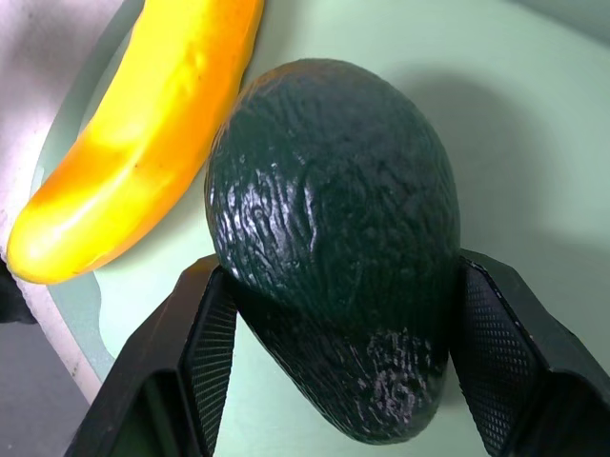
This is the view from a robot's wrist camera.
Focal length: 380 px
1. Can the camera see the dark green avocado right now?
Yes
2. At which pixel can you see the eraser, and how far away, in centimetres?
I can't spot any eraser.
